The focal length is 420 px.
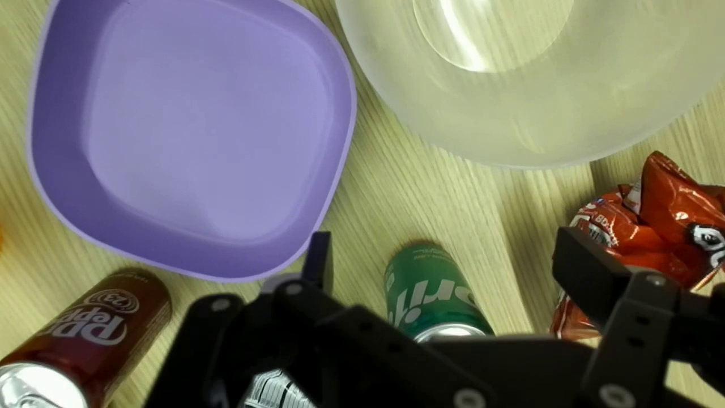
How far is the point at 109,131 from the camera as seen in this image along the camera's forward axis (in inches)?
10.72

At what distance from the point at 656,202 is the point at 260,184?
0.838 ft

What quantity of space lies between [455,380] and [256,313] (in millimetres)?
60

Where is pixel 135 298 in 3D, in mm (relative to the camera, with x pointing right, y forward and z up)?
(-147, 267, -61)

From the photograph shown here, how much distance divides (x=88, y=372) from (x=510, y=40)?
11.96 inches

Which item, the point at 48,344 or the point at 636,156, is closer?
the point at 48,344

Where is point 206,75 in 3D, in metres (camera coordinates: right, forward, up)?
(-0.101, 0.265, 0.082)

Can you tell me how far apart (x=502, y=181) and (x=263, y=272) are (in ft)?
0.573

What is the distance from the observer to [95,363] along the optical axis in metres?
0.214

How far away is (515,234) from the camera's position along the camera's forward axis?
301 mm

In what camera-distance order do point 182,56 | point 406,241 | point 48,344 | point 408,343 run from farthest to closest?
point 406,241 → point 182,56 → point 48,344 → point 408,343

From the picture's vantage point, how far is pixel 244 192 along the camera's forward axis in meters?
0.285

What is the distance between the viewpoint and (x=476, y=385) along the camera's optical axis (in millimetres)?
74

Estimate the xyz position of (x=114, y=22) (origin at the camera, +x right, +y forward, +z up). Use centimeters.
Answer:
(-15.4, 25.5, 11.1)

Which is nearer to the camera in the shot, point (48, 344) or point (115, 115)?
point (48, 344)

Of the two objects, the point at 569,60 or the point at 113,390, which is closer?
the point at 113,390

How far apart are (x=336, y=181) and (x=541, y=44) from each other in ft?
0.520

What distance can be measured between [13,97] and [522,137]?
32.0 centimetres

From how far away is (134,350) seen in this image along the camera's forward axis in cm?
24.5

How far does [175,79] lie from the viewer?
26.5 cm

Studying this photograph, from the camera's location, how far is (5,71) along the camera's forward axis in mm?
262

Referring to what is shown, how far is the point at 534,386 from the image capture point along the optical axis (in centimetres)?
8.4

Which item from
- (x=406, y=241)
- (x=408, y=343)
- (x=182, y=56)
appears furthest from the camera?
(x=406, y=241)
